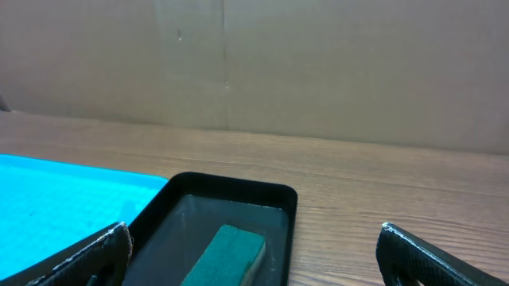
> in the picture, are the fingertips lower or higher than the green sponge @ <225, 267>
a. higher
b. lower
a
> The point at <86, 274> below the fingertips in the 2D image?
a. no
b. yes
b
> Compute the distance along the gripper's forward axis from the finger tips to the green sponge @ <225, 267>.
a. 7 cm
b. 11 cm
b
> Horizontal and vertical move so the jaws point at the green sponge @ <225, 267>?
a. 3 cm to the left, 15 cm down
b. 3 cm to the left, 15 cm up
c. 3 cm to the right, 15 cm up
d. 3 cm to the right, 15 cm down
a
